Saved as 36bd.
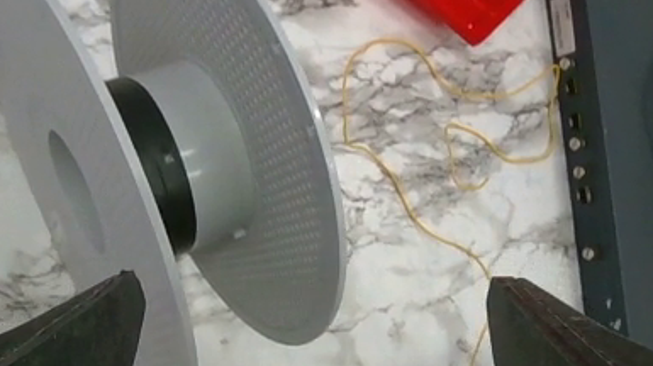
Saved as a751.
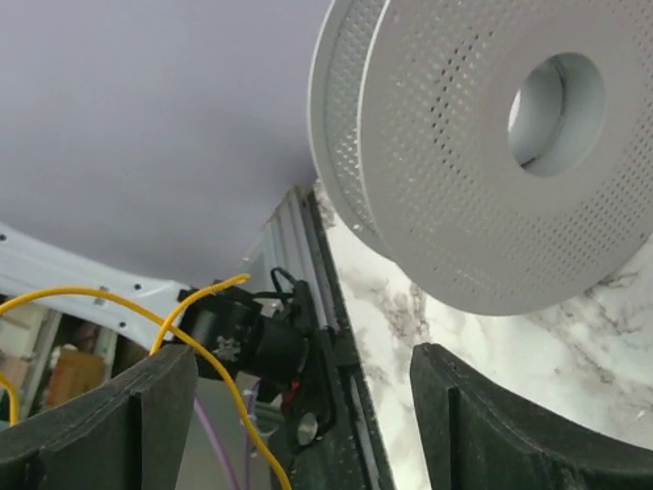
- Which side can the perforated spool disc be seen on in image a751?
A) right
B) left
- A
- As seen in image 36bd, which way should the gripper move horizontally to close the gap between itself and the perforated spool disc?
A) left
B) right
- A
